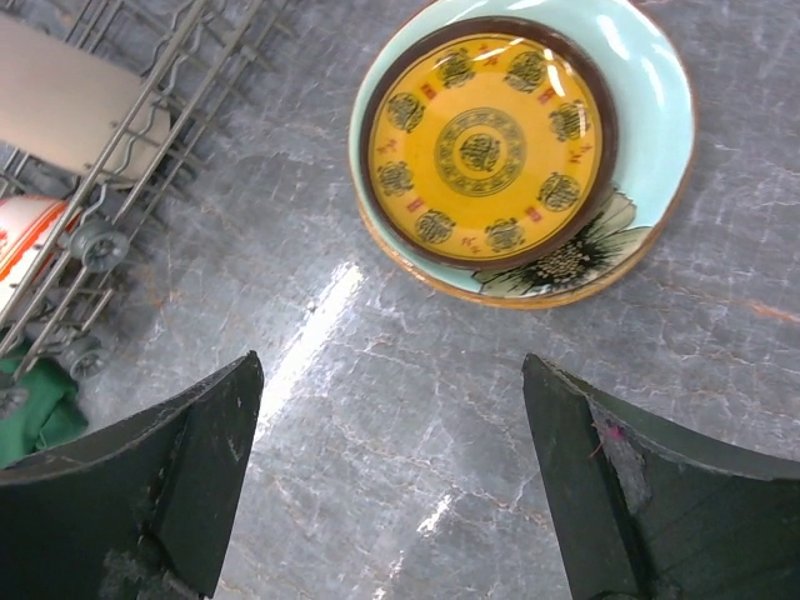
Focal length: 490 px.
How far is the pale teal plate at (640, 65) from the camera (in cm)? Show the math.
Actual size: about 19.7 cm
Edge pixels: (349, 154), (691, 154)
Size in the image = 691 - 349 = 342 px
Distance = focal length * actual size / size in the image = 490 * 19.7 / 342 = 28.2 cm
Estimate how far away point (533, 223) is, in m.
0.291
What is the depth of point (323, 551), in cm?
34.0
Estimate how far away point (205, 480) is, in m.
0.106
